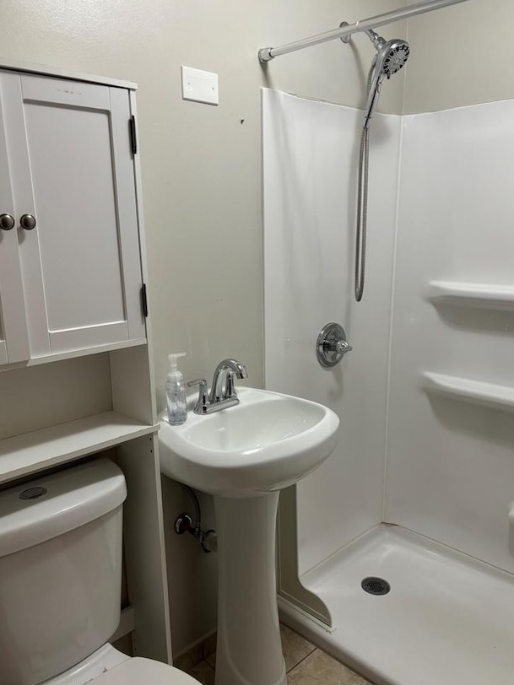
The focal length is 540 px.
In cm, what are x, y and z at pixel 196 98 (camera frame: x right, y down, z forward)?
(-16, -65, 144)

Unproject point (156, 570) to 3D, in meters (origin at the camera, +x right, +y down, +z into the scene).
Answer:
(-0.26, 0.59, 1.38)

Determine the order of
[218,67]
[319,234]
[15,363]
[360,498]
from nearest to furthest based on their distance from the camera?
[15,363] < [218,67] < [319,234] < [360,498]

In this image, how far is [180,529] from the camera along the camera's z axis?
1.59m

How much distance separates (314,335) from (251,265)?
37 centimetres

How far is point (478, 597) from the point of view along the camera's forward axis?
1931 millimetres

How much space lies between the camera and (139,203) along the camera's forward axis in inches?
46.5

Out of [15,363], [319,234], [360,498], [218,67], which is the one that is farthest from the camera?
[360,498]

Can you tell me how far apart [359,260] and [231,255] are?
1.98ft

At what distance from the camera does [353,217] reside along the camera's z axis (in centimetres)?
195

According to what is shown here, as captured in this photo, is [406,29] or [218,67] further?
[406,29]

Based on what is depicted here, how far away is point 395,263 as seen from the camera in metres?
2.16

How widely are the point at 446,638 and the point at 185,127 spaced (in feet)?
5.77

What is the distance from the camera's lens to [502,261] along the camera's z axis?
6.24 feet

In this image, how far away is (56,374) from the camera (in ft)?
4.32

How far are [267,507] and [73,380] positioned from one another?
23.9 inches

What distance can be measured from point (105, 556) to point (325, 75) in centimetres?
157

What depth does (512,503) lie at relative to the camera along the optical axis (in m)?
1.98

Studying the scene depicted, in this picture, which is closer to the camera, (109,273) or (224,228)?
(109,273)

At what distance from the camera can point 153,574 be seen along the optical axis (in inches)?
55.0

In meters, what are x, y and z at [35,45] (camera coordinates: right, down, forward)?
(-0.47, -0.63, 1.15)

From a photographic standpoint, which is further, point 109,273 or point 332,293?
point 332,293

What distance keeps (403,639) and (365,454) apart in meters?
0.69
